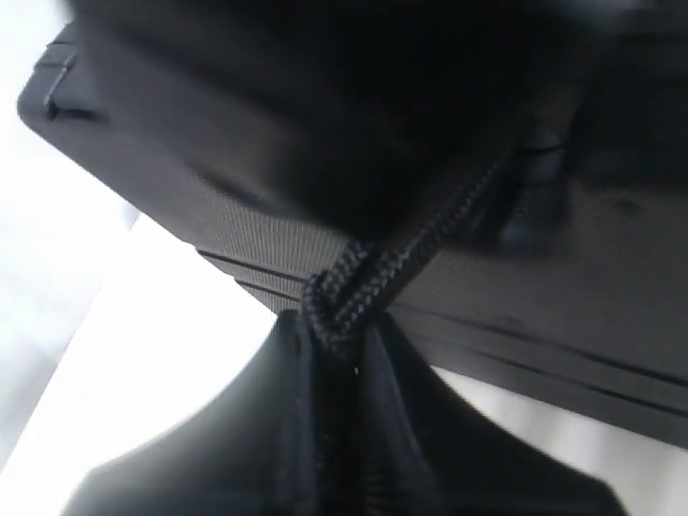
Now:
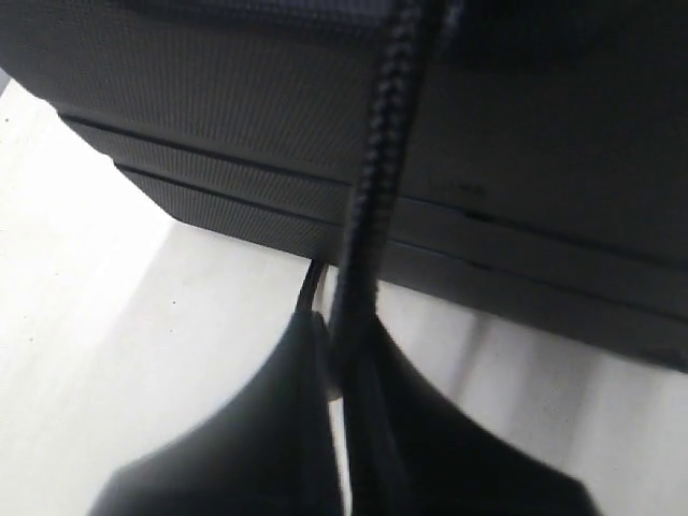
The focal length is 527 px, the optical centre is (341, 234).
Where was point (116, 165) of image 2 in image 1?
[236, 281]
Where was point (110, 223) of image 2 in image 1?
[227, 318]
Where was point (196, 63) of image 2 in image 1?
[299, 237]
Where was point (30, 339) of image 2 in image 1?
[165, 419]
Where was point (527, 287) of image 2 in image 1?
[583, 390]
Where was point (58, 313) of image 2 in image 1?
[187, 397]
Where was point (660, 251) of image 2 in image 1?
[678, 374]
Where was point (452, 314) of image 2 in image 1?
[525, 406]
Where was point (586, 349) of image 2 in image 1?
[655, 443]
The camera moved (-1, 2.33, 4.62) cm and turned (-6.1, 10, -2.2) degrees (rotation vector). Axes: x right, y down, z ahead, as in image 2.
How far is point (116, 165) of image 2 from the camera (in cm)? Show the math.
Same point in image 1: (236, 281)
Lens distortion: small
With the camera's turn undone = (236, 281) rotated by (6.1, -10, 2.2) degrees = (136, 220)
Parallax in y = 220 − 165 = 55 px
Pixels from centre = 220 − 234 = -14 px
Depth = (focal length × move down − pixels from centre × move ahead) ÷ parallax = (527 × 2.33 − (-14) × 4.62) ÷ 55 = (1227.91 − (-64.68)) ÷ 55 = 1292.59 ÷ 55 = 23.5 cm
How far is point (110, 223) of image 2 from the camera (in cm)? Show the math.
Same point in image 1: (227, 318)
Lens distortion: small
With the camera's turn undone = (227, 318) rotated by (6.1, -10, 2.2) degrees = (125, 258)
Parallax in y = 258 − 223 = 35 px
Pixels from centre = 258 − 234 = 24 px
Depth = (focal length × move down − pixels from centre × move ahead) ÷ parallax = (527 × 2.33 − 24 × 4.62) ÷ 35 = (1227.91 − 110.88) ÷ 35 = 1117.03 ÷ 35 = 31.9 cm
